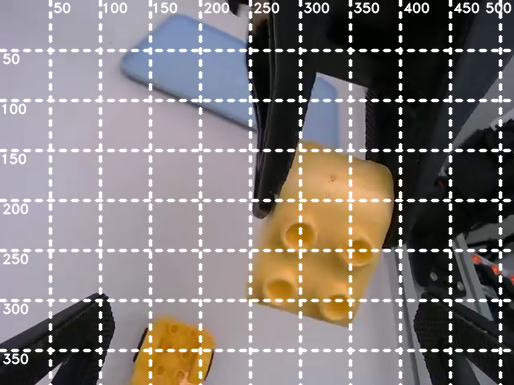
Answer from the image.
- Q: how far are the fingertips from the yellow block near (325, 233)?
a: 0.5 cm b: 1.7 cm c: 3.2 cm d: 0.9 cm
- c
